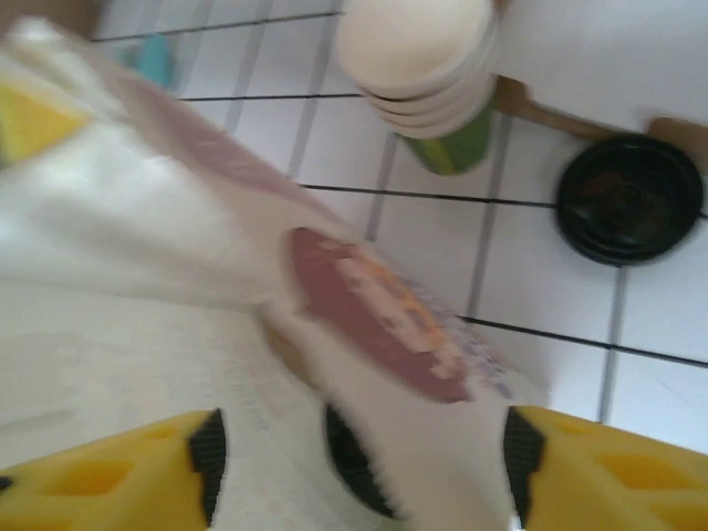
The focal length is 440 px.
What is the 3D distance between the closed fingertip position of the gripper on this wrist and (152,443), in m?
0.041

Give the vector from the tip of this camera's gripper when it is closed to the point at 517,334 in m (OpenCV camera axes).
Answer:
(0.122, 0.014, 0.237)

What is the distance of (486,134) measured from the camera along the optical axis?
1.086 feet

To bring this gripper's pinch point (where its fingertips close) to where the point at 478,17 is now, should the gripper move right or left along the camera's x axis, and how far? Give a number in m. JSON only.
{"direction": "right", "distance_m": 0.063}

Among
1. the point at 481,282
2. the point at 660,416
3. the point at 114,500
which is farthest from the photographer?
the point at 481,282

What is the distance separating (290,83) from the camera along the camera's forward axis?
47.3 centimetres

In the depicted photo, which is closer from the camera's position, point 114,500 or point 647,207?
point 114,500

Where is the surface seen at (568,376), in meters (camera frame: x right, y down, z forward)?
(0.154, 0.076, 0.311)

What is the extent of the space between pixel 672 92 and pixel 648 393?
206 mm

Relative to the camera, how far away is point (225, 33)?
53.3 cm

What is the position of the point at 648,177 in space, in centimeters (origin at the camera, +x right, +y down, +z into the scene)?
(20.3, -6.4, 29.8)

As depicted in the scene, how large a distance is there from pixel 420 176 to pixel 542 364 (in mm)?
186

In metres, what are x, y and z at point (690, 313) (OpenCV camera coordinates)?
(0.227, 0.029, 0.291)

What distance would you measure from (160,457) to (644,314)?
1.078ft

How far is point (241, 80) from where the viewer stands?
504 mm

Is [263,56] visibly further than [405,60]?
Yes

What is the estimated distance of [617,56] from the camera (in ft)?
1.037

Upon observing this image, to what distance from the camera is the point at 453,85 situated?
0.798 feet

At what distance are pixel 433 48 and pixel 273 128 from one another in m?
0.267

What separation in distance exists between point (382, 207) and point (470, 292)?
0.112m

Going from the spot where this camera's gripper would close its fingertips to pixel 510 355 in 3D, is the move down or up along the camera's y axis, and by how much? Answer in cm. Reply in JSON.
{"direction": "down", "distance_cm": 3.0}

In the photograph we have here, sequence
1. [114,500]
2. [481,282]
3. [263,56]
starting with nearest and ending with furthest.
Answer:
[114,500] < [481,282] < [263,56]

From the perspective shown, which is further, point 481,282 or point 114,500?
point 481,282

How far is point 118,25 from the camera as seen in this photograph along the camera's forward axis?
0.626m

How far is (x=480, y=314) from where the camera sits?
0.344 meters

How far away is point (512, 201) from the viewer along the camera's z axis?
35.4 cm

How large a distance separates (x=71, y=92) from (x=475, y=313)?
29.1 cm
